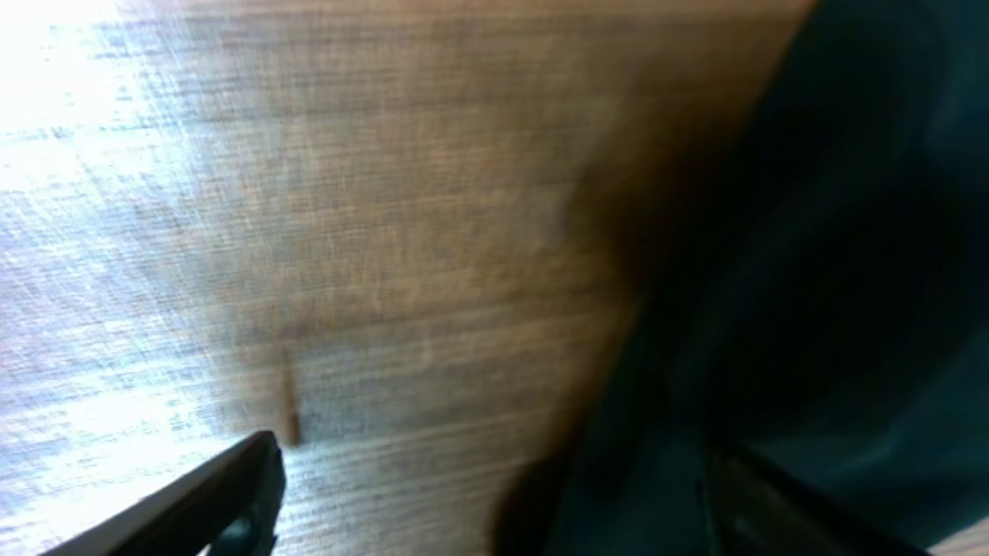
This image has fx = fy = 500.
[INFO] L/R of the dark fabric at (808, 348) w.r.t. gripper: right
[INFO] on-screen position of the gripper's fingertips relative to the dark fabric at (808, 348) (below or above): below
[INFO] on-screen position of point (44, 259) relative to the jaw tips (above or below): above
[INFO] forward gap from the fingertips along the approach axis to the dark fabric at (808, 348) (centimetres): 3.7
